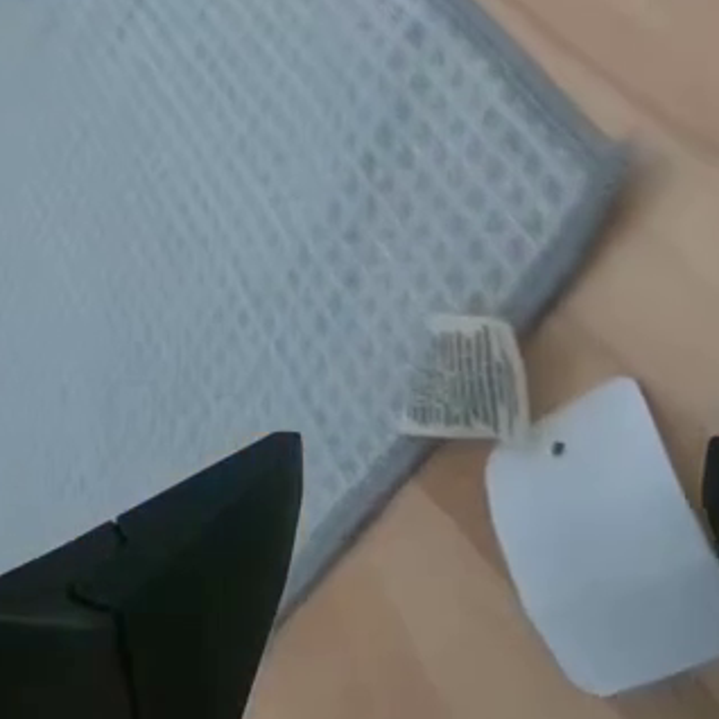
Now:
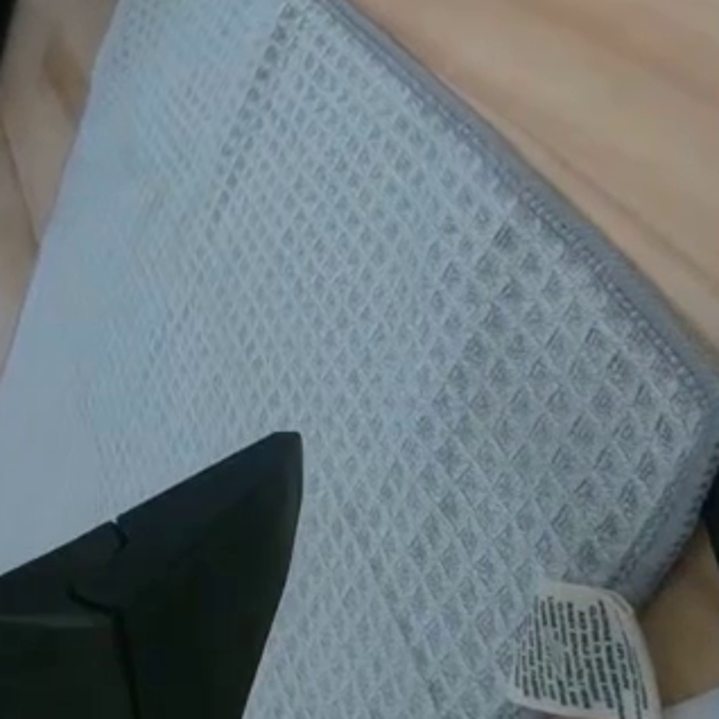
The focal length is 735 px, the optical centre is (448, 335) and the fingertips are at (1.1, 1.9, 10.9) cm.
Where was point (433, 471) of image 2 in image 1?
[340, 251]
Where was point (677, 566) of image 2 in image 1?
[554, 302]
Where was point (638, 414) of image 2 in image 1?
[527, 179]
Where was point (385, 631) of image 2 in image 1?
[288, 402]
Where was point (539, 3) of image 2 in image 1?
out of view
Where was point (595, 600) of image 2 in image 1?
[481, 325]
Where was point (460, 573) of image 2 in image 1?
[359, 335]
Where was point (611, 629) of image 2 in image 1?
[492, 349]
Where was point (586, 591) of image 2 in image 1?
[473, 319]
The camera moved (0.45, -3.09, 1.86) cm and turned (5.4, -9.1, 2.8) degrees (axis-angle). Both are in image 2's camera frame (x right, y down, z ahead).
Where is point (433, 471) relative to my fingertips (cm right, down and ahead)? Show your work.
Same point in image 1: (340, 251)
Lens distortion: small
With the camera's turn undone = (340, 251) rotated by (-5.4, 9.1, -2.8) degrees = (456, 324)
Shift in y = 324 − 471 = -147 px
Pixels from centre = 324 − 335 = -11 px
Depth = (focal length × move down − pixels from centre × move ahead) ÷ shift = (735 × (-3.09) − (-11) × 1.86) ÷ (-147) = (-2271.15 − (-20.46)) ÷ (-147) = -2250.69 ÷ (-147) = 15.3 cm
Right of the camera = (x − centre x) × depth ÷ focal length = (433 − 448) × 15.3 ÷ 735 = -0.3 cm
Down from the camera = (y − centre y) × depth ÷ focal length = (471 − 335) × 15.3 ÷ 735 = 2.8 cm
From the fingertips = (right, down, depth) − fingertips = (-0.3, 2.8, 15.3) − (1.1, 1.9, 10.9) = (-1.4, 0.9, 4.4) cm
Between the fingers? no
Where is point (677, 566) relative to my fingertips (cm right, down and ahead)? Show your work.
Same point in image 1: (554, 302)
Lens distortion: small
With the camera's turn undone = (554, 302) rotated by (-5.4, 9.1, -2.8) degrees = (677, 363)
Shift in y = 363 − 566 = -203 px
Pixels from centre = 363 − 335 = 28 px
Depth = (focal length × move down − pixels from centre × move ahead) ÷ shift = (735 × (-3.09) − 28 × 1.86) ÷ (-203) = (-2271.15 − 52.08) ÷ (-203) = -2323.23 ÷ (-203) = 11.4 cm
Right of the camera = (x − centre x) × depth ÷ focal length = (677 − 448) × 11.4 ÷ 735 = 3.6 cm
Down from the camera = (y − centre y) × depth ÷ focal length = (566 − 335) × 11.4 ÷ 735 = 3.6 cm
From the fingertips = (right, down, depth) − fingertips = (3.6, 3.6, 11.4) − (1.1, 1.9, 10.9) = (2.5, 1.7, 0.5) cm
Between the fingers? no
